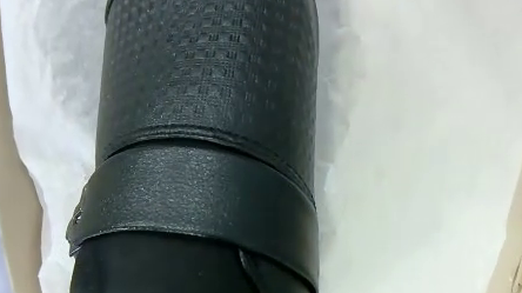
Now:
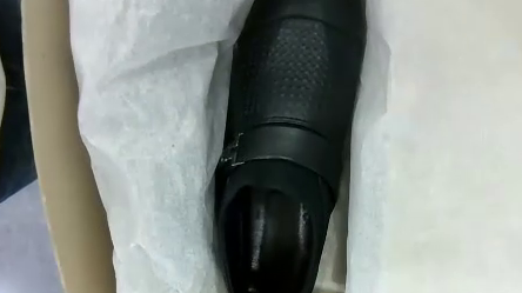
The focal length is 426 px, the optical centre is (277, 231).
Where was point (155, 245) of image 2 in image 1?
hidden
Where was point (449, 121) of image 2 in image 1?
[400, 158]
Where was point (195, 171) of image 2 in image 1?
hidden
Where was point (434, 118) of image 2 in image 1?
[383, 153]
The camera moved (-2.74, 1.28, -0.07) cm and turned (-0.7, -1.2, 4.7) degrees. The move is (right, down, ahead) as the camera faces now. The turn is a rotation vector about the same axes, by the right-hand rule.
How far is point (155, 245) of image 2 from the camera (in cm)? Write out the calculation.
Match in image 1: hidden, so can't triangulate
Depth ≈ 24.1 cm
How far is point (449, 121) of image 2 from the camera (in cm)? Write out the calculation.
Match in image 1: (400, 158)
Lens distortion: too large to triangulate
Depth ≈ 20.7 cm
